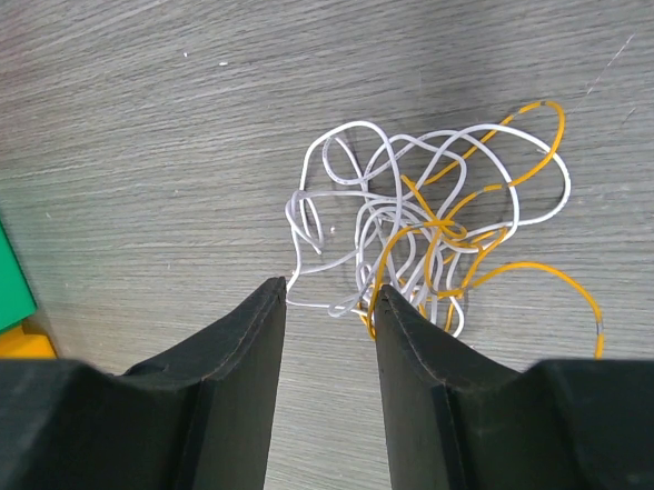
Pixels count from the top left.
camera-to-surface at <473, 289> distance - 19 centimetres
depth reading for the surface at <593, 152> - 15 centimetres
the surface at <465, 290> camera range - 19 centimetres
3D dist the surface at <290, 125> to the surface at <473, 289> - 11 centimetres
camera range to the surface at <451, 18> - 15 centimetres
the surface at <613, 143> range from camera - 15 centimetres
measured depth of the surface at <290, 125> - 19 centimetres
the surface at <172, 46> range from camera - 21 centimetres
